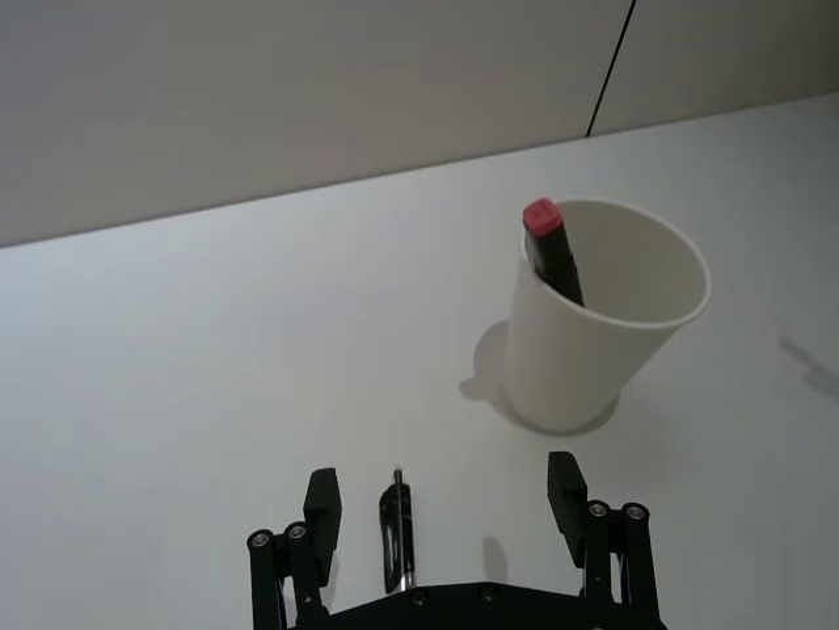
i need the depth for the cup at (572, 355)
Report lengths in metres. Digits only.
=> 0.231
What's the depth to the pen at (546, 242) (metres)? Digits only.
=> 0.196
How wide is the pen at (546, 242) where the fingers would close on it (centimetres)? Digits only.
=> 1.6
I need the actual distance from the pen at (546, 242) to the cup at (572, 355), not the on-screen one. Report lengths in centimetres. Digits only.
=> 6.1
